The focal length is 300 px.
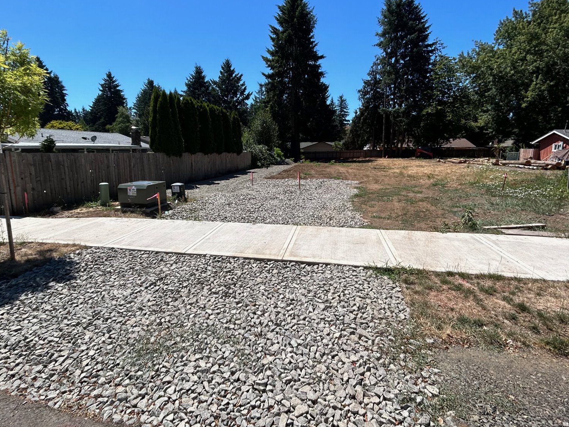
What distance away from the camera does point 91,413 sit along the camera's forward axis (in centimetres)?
234

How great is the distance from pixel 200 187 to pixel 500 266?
510 inches

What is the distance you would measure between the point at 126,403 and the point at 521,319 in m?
4.16

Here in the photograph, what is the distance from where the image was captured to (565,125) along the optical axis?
32.8m

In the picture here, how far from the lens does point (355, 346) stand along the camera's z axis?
10.5 ft

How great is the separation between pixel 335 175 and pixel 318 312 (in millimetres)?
18384

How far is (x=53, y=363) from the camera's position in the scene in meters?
2.79

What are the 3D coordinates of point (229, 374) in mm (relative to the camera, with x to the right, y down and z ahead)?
(-500, 1416, 2762)

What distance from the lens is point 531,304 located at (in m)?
4.07

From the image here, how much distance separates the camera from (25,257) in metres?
5.05

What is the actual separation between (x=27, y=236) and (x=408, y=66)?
47044 mm

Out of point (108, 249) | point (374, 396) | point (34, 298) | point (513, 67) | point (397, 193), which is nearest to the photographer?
point (374, 396)

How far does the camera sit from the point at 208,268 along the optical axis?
487 cm

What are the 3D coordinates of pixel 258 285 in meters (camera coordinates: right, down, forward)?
(-0.39, 1.00, 4.39)

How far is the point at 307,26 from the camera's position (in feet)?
122

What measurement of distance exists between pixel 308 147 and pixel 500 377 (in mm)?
46847

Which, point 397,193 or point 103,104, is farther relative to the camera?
point 103,104

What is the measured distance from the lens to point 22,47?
4.54 metres

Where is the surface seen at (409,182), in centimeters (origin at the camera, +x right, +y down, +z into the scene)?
(696, -183, 1762)

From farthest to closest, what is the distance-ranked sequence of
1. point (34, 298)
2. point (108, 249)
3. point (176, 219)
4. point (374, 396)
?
point (176, 219), point (108, 249), point (34, 298), point (374, 396)

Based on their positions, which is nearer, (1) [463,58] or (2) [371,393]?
(2) [371,393]

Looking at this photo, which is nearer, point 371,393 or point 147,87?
point 371,393

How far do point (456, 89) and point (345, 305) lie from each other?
4919 cm
